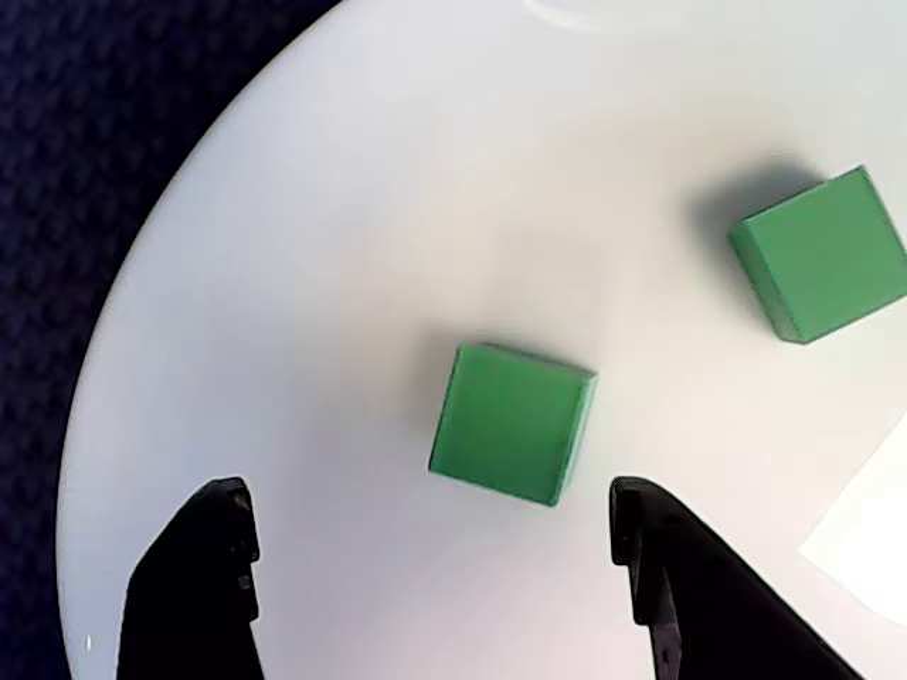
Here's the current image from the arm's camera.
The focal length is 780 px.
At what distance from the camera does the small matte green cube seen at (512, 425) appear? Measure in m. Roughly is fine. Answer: 0.12 m.
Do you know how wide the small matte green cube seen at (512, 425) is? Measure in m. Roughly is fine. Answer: Roughly 0.02 m.
